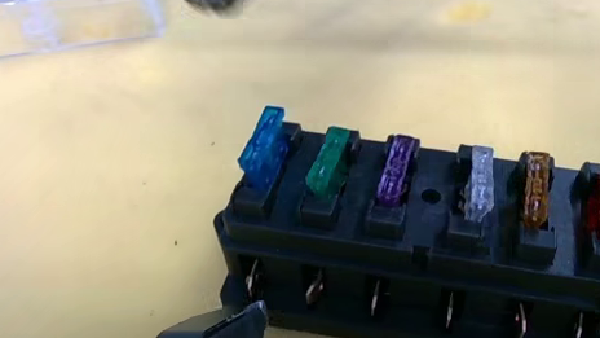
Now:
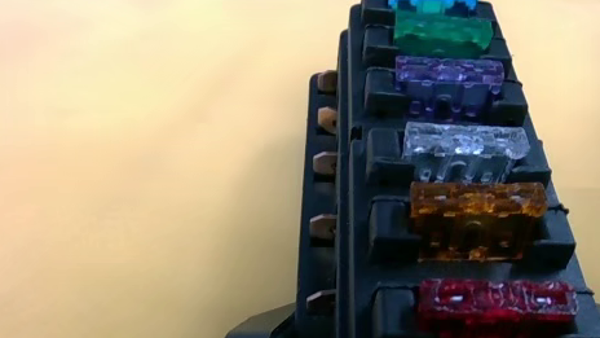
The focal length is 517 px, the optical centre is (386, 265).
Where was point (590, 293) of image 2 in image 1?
on the gripper
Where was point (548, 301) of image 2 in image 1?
moved
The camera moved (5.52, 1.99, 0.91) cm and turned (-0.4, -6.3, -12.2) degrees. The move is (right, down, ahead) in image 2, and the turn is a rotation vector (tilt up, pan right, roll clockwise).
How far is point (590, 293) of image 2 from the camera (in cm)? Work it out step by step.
In image 1: it moves with the camera, so can't triangulate
Depth by eye ≈ 7.2 cm
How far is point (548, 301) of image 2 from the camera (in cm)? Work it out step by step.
In image 1: it moved, so can't triangulate
Depth by eye ≈ 6.6 cm
